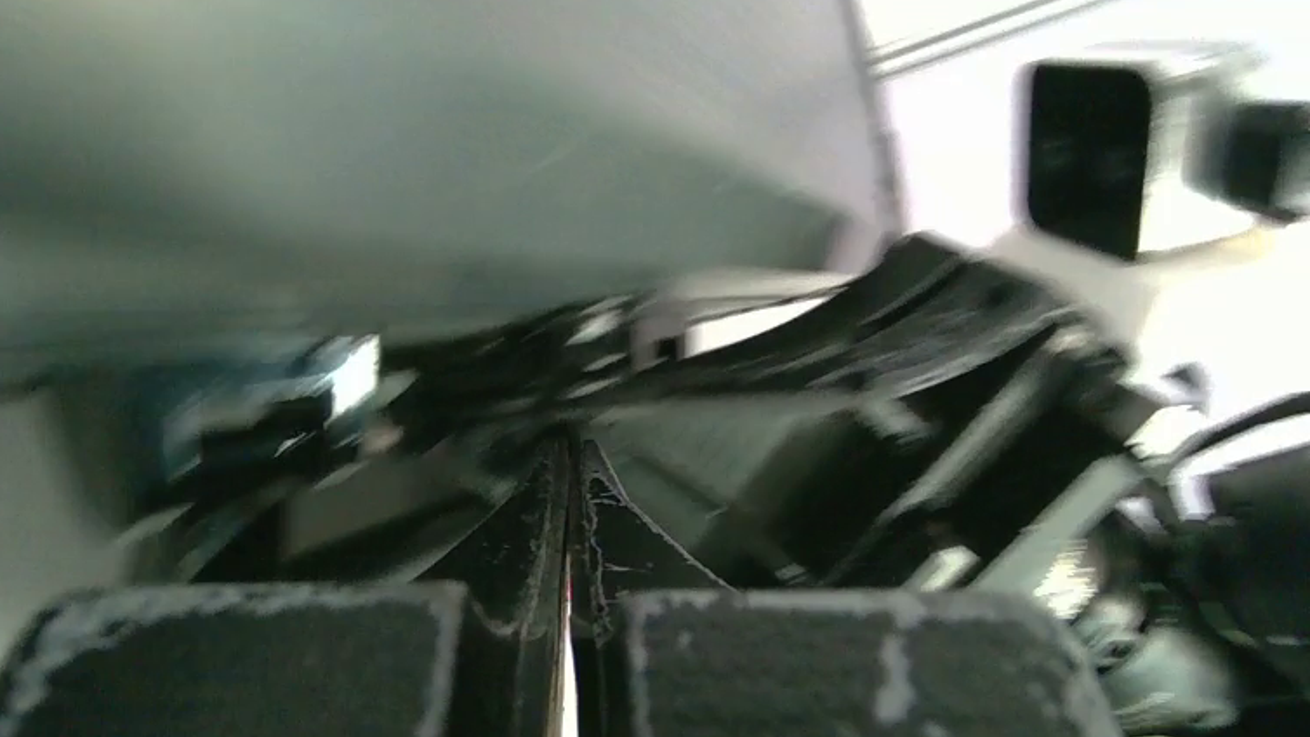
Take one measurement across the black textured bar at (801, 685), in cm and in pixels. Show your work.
Physical size ≈ 2.0 cm
Endpoints: (624, 685), (1097, 685)
Apparent size = 1097 - 624 = 473 px
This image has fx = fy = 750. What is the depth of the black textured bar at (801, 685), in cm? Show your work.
Distance from the camera = focal length * physical size / apparent size = 750 * 2.0 / 473 = 3.2 cm
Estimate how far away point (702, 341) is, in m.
0.173
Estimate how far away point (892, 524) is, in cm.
15.0
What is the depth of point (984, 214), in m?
0.808
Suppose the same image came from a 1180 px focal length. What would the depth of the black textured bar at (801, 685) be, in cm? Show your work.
Distance from the camera = focal length * physical size / apparent size = 1180 * 2.0 / 473 = 5.0 cm
